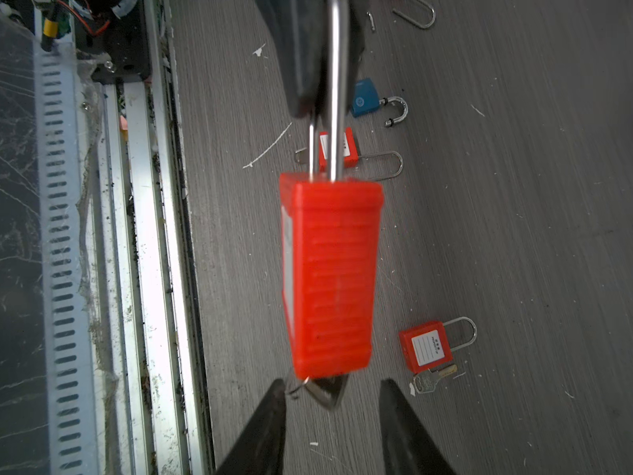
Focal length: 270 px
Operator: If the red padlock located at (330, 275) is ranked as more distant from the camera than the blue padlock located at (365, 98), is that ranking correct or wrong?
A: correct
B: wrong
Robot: B
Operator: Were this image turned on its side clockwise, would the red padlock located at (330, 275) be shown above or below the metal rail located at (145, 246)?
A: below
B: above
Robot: A
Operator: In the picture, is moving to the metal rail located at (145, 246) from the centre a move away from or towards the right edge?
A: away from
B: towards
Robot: A
